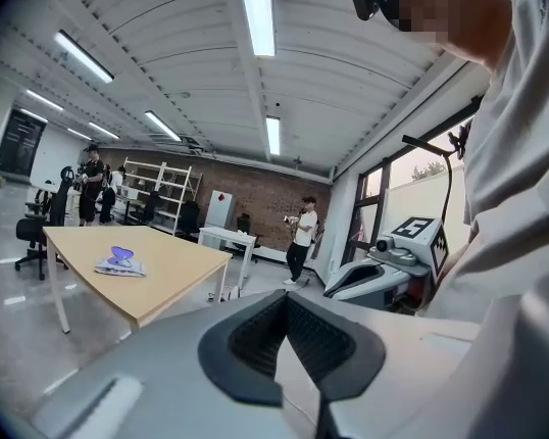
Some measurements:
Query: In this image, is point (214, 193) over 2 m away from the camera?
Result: Yes
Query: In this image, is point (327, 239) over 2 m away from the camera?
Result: Yes
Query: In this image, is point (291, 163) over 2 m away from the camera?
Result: Yes
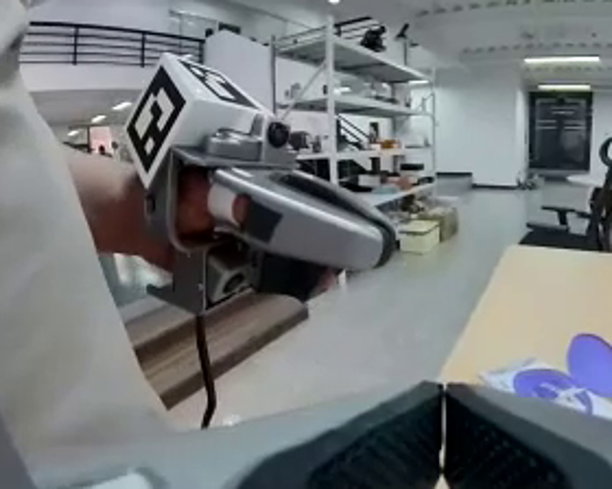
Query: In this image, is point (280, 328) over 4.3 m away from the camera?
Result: No
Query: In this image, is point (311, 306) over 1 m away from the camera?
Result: Yes
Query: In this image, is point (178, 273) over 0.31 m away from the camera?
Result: No
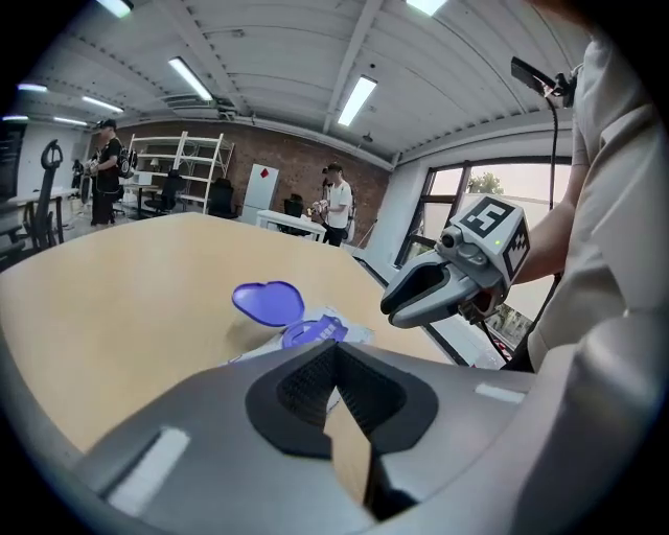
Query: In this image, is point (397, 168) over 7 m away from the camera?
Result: No
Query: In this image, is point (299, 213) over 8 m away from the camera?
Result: No
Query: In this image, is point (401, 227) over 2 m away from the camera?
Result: Yes
